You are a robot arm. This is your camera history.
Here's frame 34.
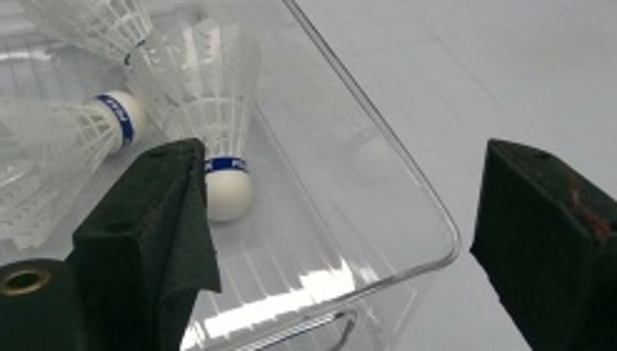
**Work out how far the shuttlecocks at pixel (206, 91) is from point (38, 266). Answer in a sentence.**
The distance is about 16.2 cm.

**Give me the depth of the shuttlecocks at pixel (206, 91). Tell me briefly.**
Roughly 23.2 cm from the viewpoint.

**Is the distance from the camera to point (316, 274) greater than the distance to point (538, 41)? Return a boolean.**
false

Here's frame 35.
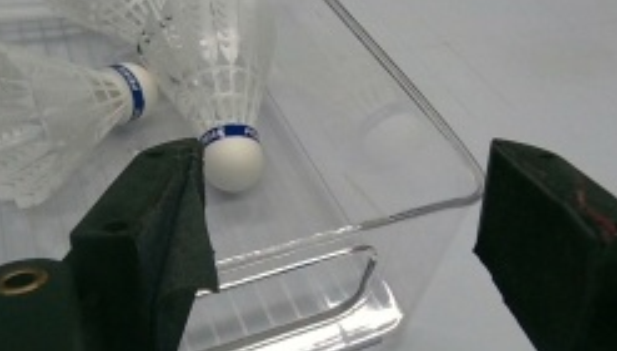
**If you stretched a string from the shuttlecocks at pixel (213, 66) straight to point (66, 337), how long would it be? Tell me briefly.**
Estimated: 17.9 cm.

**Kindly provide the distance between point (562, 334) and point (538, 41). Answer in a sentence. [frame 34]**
My estimate is 33.8 cm.

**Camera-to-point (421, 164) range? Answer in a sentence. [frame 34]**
The camera is 28.6 cm from point (421, 164).

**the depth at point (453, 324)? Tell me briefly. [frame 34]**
Somewhere near 22.6 cm.

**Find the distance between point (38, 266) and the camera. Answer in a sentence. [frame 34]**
The depth is 7.7 cm.

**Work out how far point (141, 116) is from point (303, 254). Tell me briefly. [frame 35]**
Looks like 14.7 cm.

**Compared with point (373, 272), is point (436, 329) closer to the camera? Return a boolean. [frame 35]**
false

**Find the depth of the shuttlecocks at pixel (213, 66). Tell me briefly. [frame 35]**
23.0 cm from the camera.

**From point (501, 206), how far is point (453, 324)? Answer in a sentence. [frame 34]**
My estimate is 14.0 cm.

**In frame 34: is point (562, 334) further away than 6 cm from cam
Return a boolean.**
true

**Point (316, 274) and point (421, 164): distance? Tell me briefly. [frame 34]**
About 9.1 cm apart.

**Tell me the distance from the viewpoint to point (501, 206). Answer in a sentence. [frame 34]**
That's 10.1 cm.

